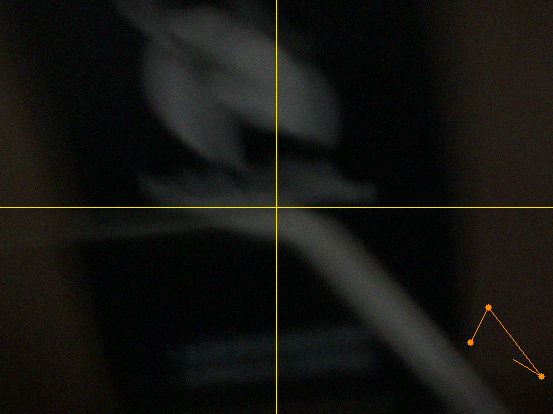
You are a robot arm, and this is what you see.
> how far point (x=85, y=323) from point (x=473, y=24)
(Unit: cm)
4.6 cm.
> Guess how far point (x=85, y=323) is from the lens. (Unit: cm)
8.2 cm.
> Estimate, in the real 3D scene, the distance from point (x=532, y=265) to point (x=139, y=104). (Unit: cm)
4.0 cm.
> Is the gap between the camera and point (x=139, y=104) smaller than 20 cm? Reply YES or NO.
YES.
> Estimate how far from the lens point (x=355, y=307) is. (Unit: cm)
8.1 cm.
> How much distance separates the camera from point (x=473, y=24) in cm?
7.5 cm.
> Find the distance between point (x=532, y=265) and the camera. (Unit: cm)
8.0 cm.
